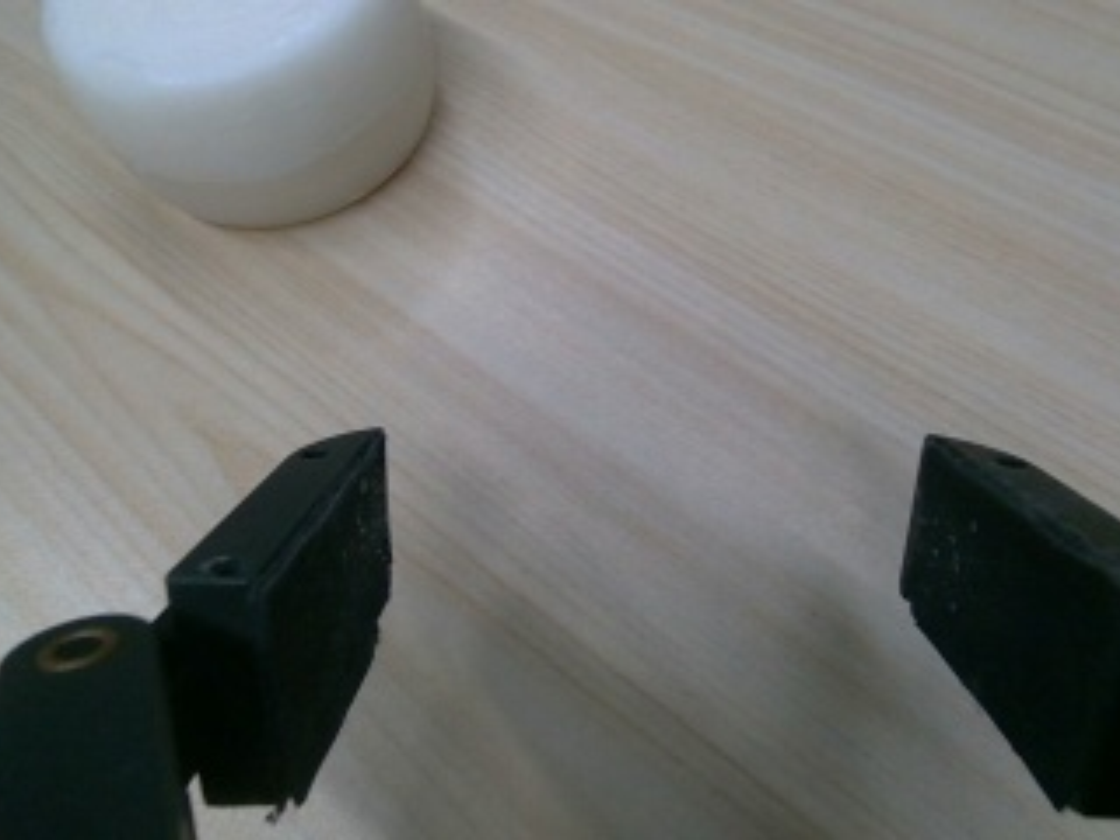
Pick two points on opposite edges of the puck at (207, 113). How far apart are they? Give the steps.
Physical size ≈ 5.9 cm
Edges: (82, 113), (428, 113)
Size in the image = 428 − 82 = 346 px
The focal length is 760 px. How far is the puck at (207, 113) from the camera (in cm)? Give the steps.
Depth = focal length × physical size / size in the image = 760 × 5.9 / 346 = 13.0 cm
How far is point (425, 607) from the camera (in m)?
0.117
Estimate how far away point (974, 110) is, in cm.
15.3
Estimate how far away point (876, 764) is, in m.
0.105
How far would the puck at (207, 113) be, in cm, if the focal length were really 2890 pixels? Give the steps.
Depth = focal length × physical size / size in the image = 2890 × 5.9 / 346 = 49.3 cm
